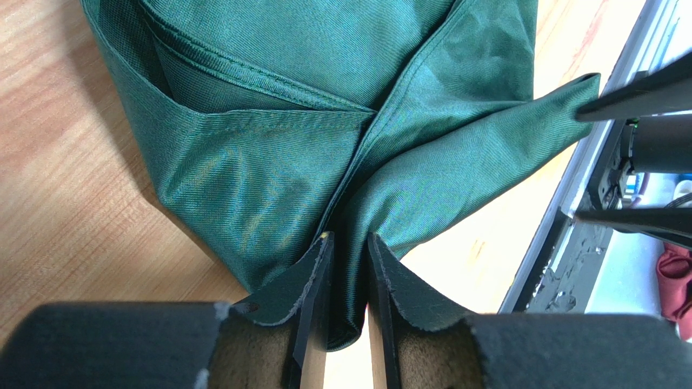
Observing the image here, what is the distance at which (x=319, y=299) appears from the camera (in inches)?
3.38

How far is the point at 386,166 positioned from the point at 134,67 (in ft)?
0.341

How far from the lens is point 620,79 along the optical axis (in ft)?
1.282

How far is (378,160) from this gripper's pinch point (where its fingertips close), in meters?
0.043

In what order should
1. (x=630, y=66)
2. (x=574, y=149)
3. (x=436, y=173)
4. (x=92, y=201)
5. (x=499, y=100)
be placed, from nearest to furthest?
(x=92, y=201) → (x=436, y=173) → (x=499, y=100) → (x=574, y=149) → (x=630, y=66)

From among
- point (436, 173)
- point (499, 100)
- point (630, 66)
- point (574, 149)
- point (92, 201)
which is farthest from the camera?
point (630, 66)

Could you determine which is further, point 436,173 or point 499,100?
point 499,100

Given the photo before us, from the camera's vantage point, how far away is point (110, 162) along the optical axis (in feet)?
0.338

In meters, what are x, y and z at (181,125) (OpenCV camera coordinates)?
(-0.051, -0.022, 0.106)

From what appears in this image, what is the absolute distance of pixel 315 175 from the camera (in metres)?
0.145

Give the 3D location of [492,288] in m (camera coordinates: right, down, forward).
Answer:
(0.103, 0.066, 0.255)

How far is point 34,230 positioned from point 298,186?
0.081 metres

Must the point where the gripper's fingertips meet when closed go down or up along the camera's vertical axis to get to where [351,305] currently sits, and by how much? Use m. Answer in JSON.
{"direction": "down", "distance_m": 0.019}

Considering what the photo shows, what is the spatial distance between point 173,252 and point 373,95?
0.109 metres

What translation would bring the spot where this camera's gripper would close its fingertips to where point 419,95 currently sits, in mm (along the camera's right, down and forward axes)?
(36, -71, 30)

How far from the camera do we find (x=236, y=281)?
0.432 ft

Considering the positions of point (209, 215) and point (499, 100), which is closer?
point (209, 215)

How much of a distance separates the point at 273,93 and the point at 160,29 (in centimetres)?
4.1

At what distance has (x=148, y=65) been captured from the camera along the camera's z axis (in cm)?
10.7

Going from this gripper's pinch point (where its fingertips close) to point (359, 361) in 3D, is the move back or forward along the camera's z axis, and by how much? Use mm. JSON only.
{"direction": "forward", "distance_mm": 27}

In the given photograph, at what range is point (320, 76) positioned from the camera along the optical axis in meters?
0.147

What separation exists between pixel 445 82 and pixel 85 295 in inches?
7.29

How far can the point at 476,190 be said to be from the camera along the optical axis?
7.48 inches

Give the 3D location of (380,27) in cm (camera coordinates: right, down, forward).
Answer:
(1.4, -7.9, 16.3)

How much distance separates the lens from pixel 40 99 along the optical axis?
0.302 ft

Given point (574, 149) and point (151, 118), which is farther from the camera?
point (574, 149)

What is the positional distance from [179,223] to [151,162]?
2.3cm
